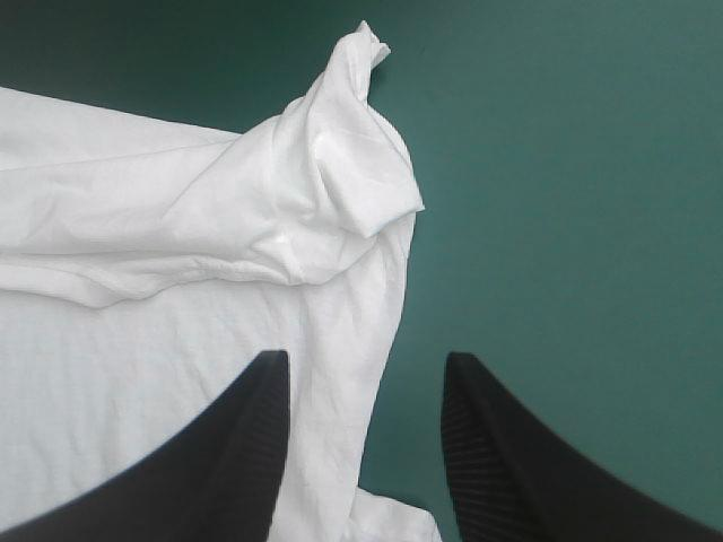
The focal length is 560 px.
Q1. How long would a straight line from the spot at <254, 127> to the spot at <450, 308> be, in cm? Answer in JSON.
A1. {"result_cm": 19.4}

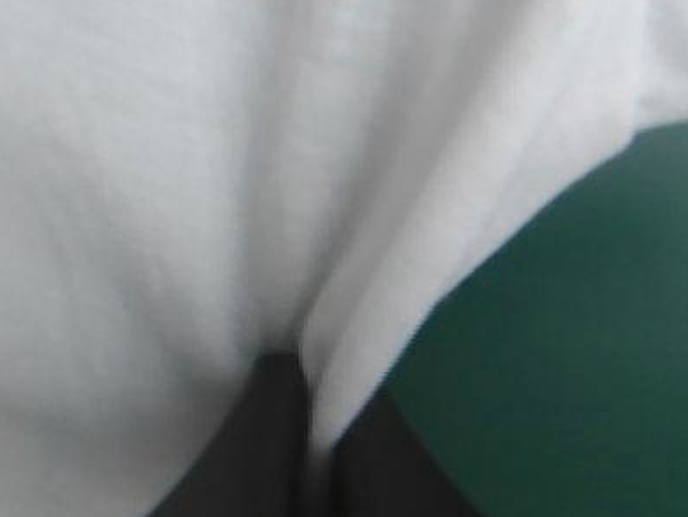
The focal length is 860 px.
Q2. How long would a straight line from the spot at <596, 510> to the spot at <11, 310> be, in cm? Answer in JSON.
A2. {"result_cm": 7.7}

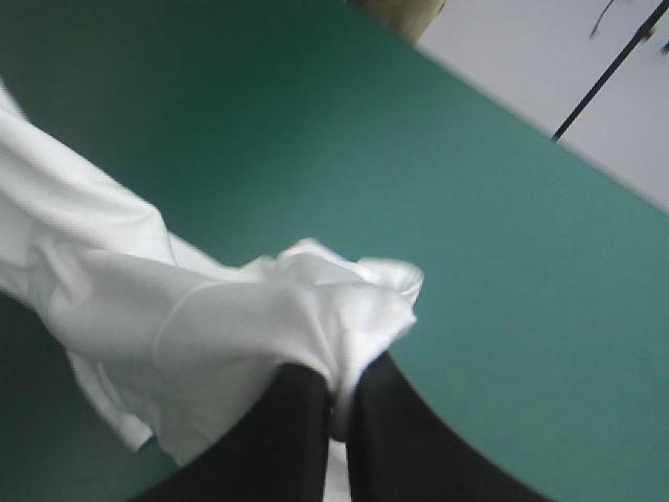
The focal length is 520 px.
Q3. How long would a straight line from the spot at <624, 17> to the spot at <461, 142> be, in cm? Answer in JSON.
A3. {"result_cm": 173.0}

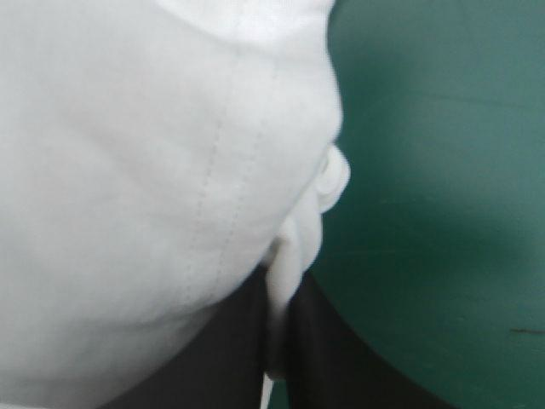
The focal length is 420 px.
Q4. How long would a straight line from the spot at <157, 128> to the spot at <369, 349> be, in cm? Answer in JSON.
A4. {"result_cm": 6.4}

